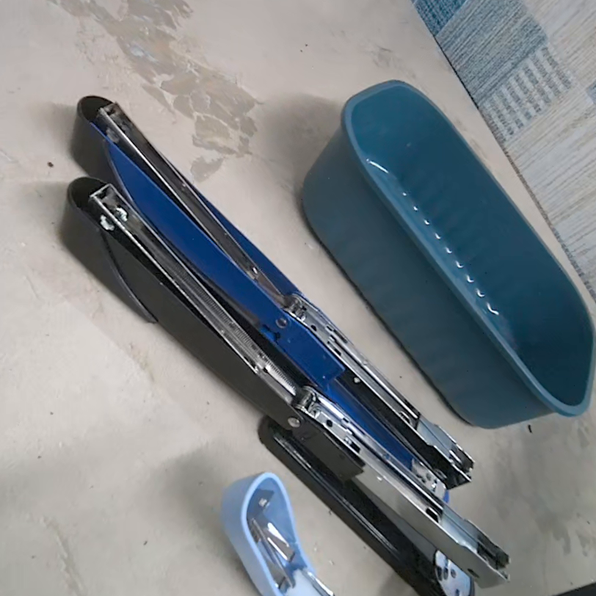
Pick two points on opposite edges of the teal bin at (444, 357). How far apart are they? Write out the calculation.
True span ≈ 21.6 cm
Edges: (341, 124), (567, 416)
Span in pixels = sqrt((567 - 341)^2 + (416 - 124)^2) = 369 px
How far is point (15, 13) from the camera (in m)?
0.280
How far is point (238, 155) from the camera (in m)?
0.339
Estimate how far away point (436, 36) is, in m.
0.768
